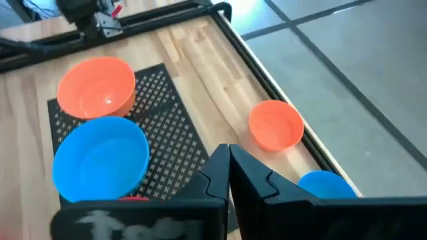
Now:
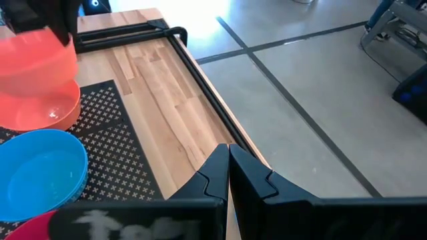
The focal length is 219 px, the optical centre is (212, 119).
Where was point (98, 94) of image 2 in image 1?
[150, 78]
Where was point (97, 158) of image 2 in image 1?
[155, 144]
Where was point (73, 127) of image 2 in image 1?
[129, 113]
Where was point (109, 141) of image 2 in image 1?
[164, 126]
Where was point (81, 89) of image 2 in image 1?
[135, 74]
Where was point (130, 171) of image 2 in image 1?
[188, 158]
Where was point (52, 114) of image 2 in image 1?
[110, 100]
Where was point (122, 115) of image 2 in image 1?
[175, 99]
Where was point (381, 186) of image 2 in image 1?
out of view
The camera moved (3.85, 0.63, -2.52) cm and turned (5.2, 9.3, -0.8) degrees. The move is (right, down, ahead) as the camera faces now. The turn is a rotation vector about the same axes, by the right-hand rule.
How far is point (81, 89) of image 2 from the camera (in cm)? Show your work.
In image 1: (135, 74)
Lens distortion: small
Corrected for the turn = (135, 74) rotated by (-5.2, -9.3, 0.8) degrees = (94, 91)
Parallax in x = 94 - 81 = 13 px
Pixels from centre = 94 - 212 = -118 px
Depth = (focal length · move right - pixels from centre · move ahead) / parallax = (219 · 3.85 - (-118) · (-2.52)) / 13 = (843.15 - 297.36) / 13 = 545.79 / 13 = 42.0 cm
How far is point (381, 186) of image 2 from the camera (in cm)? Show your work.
In image 1: out of view, so can't triangulate
Depth ≈ 153.2 cm
